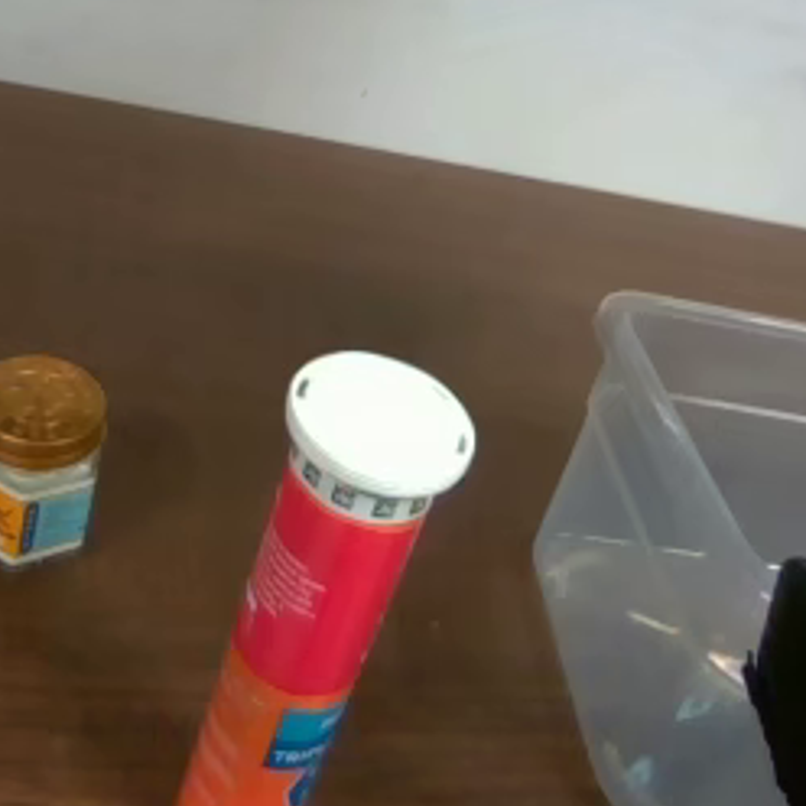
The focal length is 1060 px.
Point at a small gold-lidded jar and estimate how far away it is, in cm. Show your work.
Location: (37, 398)
Edge pixels: (13, 564), (46, 356)
Span in the image = √((46 − 13)² + (564 − 356)²) = 211 px
Physical span ≈ 6.1 cm
Distance from the camera = focal length × physical span / span in the image = 1060 × 6.1 / 211 = 30.6 cm
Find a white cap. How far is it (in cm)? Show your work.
Location: (375, 420)
Edge pixels: (290, 395), (469, 455)
Span in the image = √((469 − 290)² + (455 − 395)²) = 189 px
Physical span ≈ 3.2 cm
Distance from the camera = focal length × physical span / span in the image = 1060 × 3.2 / 189 = 17.9 cm
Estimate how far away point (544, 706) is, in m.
0.315
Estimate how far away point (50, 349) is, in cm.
41.1
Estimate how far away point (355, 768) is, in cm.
28.3
